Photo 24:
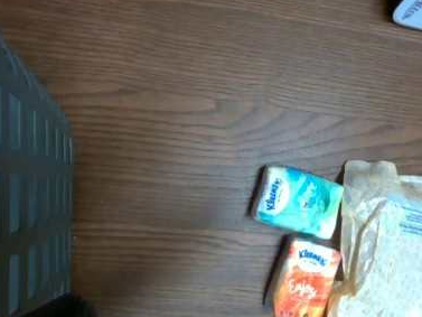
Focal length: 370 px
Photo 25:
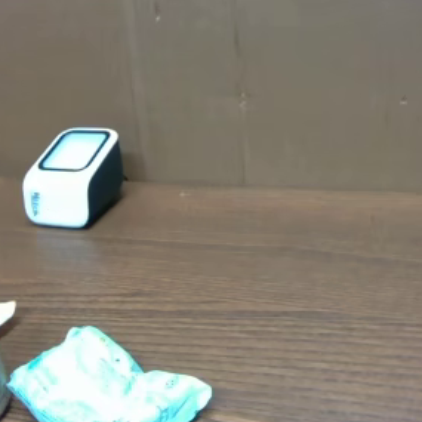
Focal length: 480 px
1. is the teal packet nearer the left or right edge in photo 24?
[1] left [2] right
2
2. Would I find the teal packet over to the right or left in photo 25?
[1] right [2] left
2
